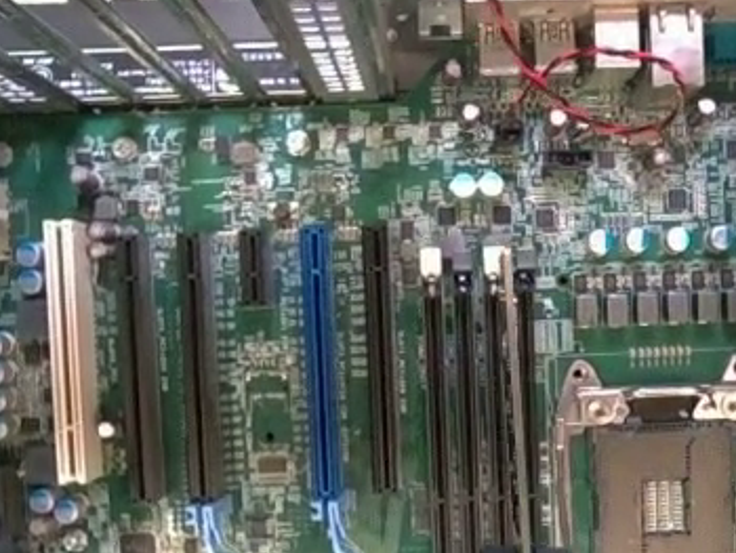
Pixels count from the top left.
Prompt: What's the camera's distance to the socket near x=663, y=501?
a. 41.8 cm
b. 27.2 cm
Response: b. 27.2 cm

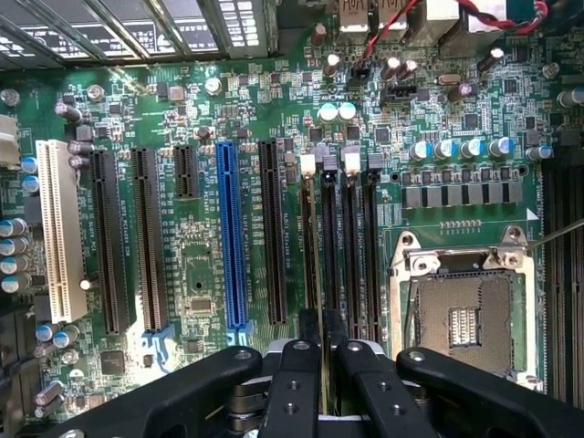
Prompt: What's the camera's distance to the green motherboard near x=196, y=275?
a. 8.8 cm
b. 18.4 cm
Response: b. 18.4 cm

